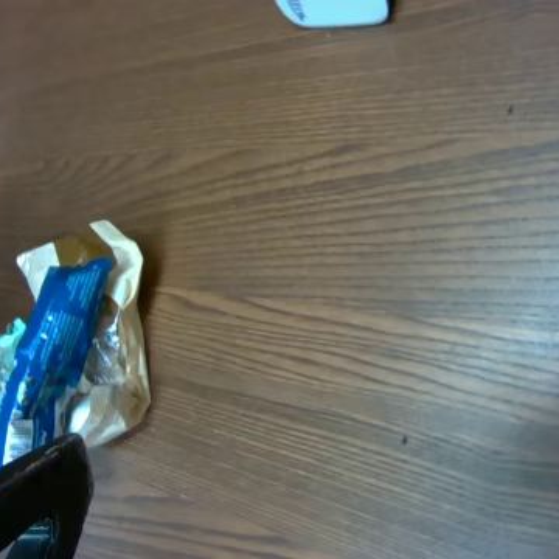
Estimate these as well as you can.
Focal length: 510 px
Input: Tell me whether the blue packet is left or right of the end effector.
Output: left
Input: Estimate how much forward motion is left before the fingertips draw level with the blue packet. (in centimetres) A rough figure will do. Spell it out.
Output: twenty-five centimetres
